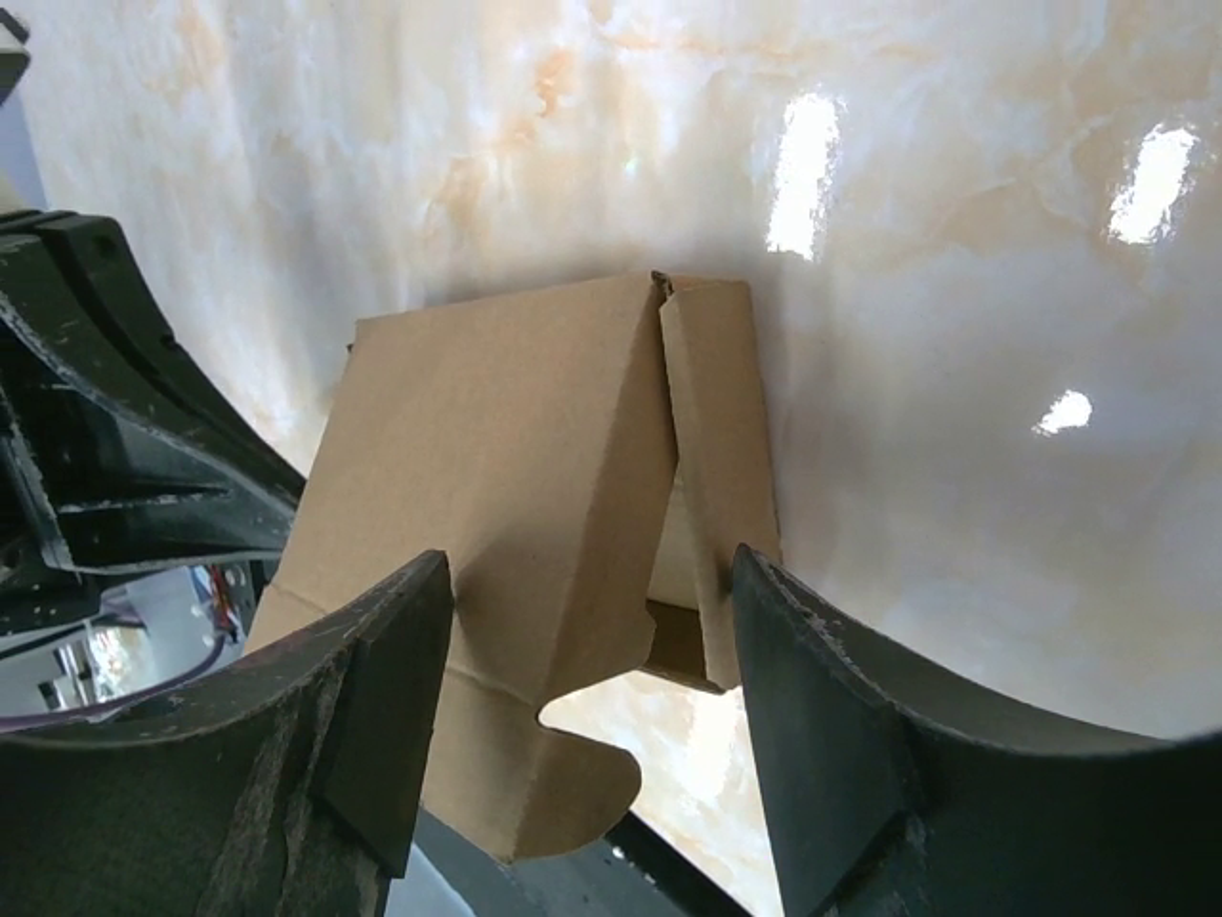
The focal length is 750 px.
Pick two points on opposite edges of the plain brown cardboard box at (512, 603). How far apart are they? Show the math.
Real span ≈ 10.7 cm
Edge pixels: (437, 817), (628, 276)
Span in the image = √((628 − 437)² + (817 − 276)²) = 574 px
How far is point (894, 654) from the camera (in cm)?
9.4
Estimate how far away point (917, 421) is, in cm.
13.8
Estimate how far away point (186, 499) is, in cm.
23.0
